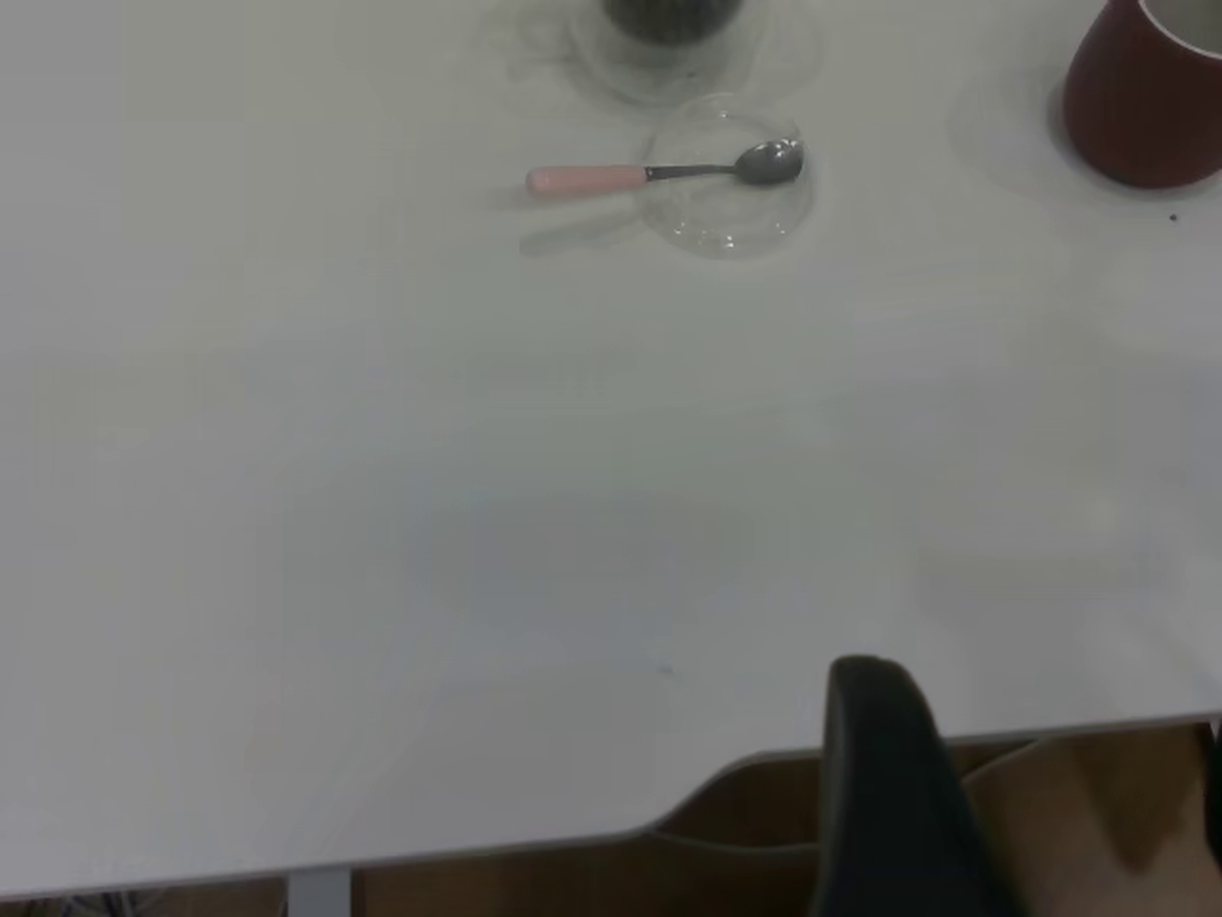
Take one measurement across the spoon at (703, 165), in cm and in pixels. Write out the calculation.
Real size ≈ 13.5 cm
Opposite edges: (527, 176), (803, 160)
Size in the image = √((803 - 527)² + (176 - 160)²) = 276 px
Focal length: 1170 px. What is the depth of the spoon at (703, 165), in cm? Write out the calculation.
Distance = focal length × real size / size in the image = 1170 × 13.5 / 276 = 57.2 cm
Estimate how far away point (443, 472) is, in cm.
50.8
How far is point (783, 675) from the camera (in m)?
0.475
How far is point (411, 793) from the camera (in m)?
0.452
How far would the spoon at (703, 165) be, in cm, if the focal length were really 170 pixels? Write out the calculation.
Distance = focal length × real size / size in the image = 170 × 13.5 / 276 = 8.3 cm
